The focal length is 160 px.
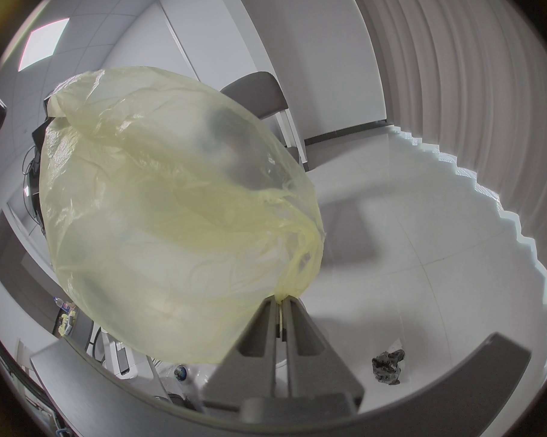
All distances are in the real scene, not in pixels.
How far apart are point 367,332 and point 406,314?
154 mm

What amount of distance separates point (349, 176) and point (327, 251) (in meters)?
0.675

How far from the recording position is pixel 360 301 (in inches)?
19.33

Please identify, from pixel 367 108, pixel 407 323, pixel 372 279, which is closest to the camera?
pixel 407 323

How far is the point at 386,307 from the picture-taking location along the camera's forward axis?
0.430 m

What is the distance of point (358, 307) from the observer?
480mm

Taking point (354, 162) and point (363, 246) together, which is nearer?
point (363, 246)

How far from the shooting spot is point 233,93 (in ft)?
1.826

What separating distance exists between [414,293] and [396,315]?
0.361ft

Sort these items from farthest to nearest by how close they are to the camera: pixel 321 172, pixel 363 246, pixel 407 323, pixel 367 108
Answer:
pixel 367 108
pixel 321 172
pixel 363 246
pixel 407 323

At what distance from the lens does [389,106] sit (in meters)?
1.284

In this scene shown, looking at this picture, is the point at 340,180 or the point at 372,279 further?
the point at 340,180

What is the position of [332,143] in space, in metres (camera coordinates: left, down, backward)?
(-0.692, -0.897, -1.668)

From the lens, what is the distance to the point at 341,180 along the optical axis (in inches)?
42.24

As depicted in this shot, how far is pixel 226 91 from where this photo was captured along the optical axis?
557mm

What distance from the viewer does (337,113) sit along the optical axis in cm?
154.0

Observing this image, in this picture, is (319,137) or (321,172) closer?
(321,172)

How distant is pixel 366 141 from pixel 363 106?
49.1cm

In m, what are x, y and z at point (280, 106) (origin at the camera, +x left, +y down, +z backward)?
(-0.026, -0.469, -0.568)

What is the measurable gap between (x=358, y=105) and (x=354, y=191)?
1.332 m

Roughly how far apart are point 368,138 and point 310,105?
76.6cm

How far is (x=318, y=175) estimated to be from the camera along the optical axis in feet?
4.064

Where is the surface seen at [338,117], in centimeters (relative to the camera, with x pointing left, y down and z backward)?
(-76.9, -120.4, -157.2)
